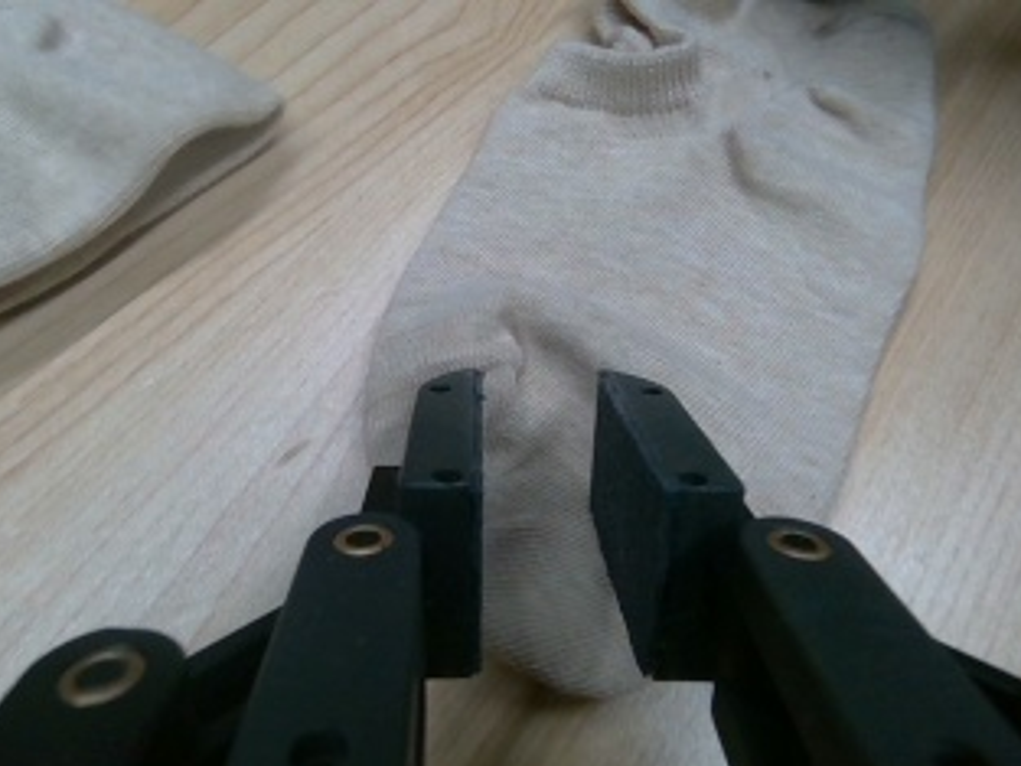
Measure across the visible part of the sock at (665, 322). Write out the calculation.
Actual size ≈ 8.3 cm
Opposite edges: (424, 239), (865, 392)
Size in the image = sqrt((865 - 424)^2 + (392 - 239)^2) = 467 px
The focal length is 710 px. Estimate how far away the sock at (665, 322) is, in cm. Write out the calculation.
Depth = focal length * actual size / size in the image = 710 * 8.3 / 467 = 12.6 cm
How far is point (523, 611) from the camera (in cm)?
9.2
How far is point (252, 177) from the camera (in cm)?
14.1
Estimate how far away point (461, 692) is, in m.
0.100
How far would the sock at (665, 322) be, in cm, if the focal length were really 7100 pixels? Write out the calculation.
Depth = focal length * actual size / size in the image = 7100 * 8.3 / 467 = 126.2 cm
